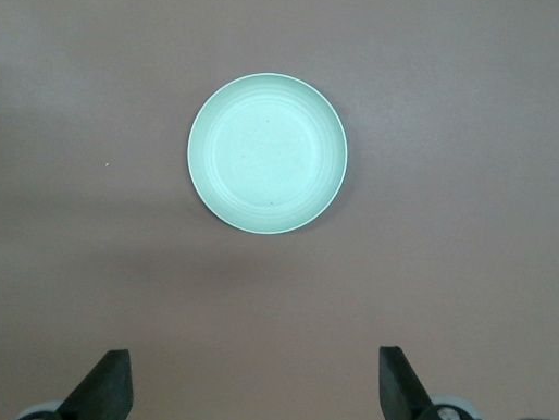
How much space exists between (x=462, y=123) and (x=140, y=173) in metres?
0.48

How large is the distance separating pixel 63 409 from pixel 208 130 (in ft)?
1.69

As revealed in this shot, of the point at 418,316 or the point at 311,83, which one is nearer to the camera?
the point at 311,83

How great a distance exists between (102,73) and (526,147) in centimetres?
62.7

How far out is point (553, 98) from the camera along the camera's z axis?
23.40 inches

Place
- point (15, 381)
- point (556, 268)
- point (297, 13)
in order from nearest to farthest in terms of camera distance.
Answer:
point (297, 13) → point (556, 268) → point (15, 381)

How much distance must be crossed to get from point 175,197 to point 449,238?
41.4 centimetres

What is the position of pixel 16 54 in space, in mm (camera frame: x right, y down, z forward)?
(-382, -226, 605)

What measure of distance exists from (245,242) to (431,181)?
29.0 centimetres

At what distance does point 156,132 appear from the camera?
0.62 m

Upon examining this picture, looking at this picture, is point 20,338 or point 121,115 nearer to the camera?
point 121,115

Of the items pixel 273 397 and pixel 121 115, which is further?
pixel 273 397

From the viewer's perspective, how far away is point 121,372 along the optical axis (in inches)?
5.58

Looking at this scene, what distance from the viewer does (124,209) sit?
0.63 m

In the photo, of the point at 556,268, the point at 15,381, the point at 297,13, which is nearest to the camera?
the point at 297,13

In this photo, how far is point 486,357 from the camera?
0.65 m

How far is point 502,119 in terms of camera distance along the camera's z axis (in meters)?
0.60

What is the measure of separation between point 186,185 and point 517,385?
23.59 inches

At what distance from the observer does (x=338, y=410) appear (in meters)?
0.67

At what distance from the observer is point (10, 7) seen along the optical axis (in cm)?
59.6

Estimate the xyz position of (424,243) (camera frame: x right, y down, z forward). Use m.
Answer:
(0.217, 0.049, 0.628)

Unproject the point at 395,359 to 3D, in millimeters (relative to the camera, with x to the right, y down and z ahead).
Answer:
(37, 48, 135)

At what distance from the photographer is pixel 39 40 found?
23.70 inches
